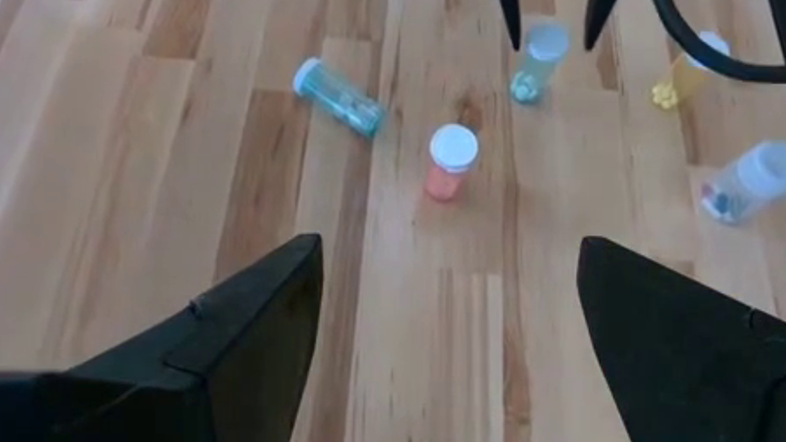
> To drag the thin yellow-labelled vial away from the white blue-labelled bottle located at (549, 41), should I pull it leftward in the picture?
no
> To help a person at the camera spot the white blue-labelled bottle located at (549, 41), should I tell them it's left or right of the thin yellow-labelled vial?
left
